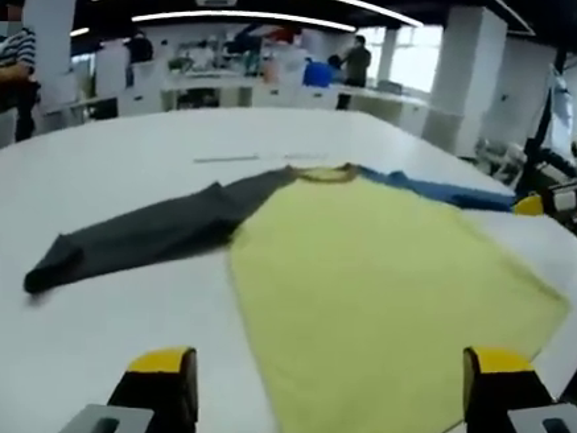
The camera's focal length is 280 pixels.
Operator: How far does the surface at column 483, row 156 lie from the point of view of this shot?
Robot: 2.66 metres.
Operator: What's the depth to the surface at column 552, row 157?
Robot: 0.49 metres.
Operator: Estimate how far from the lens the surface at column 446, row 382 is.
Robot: 0.16 metres.
